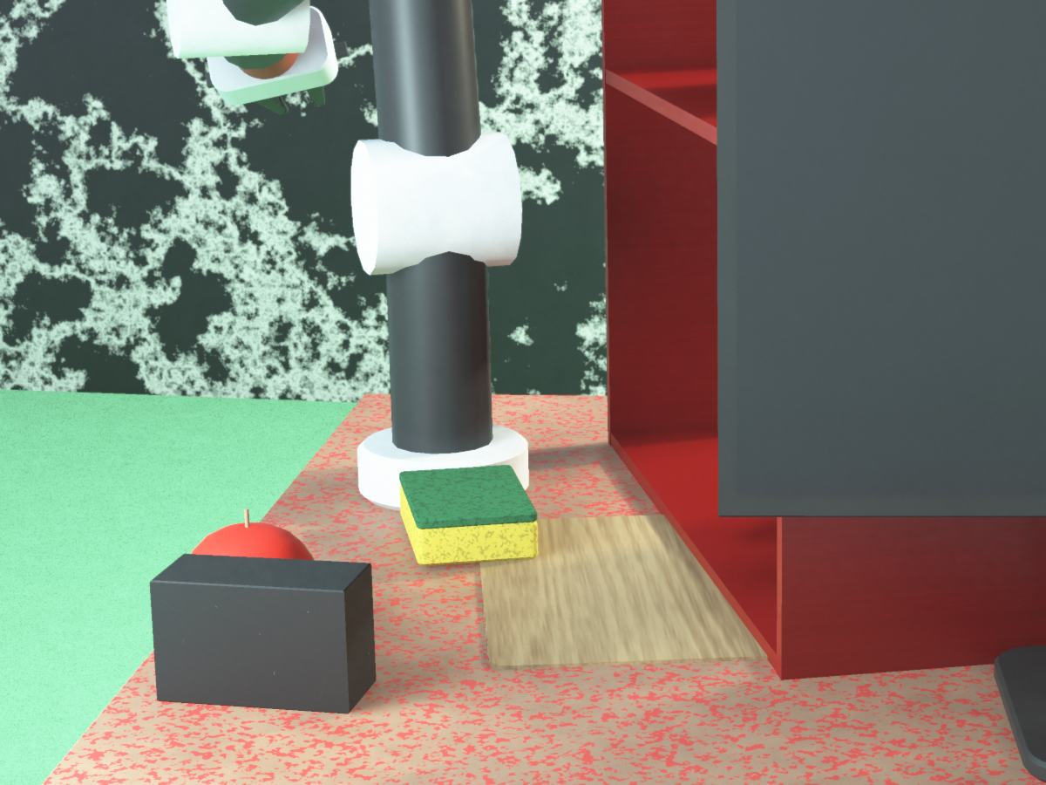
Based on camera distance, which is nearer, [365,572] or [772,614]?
[365,572]

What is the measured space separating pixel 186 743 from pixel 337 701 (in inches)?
3.19

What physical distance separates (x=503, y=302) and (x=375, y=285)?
0.877 feet

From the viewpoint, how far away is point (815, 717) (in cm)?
116.9

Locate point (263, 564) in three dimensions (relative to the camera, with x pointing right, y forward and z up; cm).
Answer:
(-13.5, 121.7, -9.0)

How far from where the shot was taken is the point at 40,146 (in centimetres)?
480.7

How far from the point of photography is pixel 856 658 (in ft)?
4.02

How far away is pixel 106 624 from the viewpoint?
11.384 feet

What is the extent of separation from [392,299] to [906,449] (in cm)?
50.0

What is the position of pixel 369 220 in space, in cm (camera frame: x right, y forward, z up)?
(-10.0, 151.3, 11.2)

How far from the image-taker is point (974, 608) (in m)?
1.23

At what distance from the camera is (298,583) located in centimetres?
118.5

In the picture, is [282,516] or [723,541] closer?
[723,541]

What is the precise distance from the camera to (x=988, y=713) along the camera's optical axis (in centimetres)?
116.8

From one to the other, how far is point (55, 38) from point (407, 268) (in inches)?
133.91

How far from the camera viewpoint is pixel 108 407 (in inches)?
188.18

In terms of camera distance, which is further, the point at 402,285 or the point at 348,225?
the point at 348,225
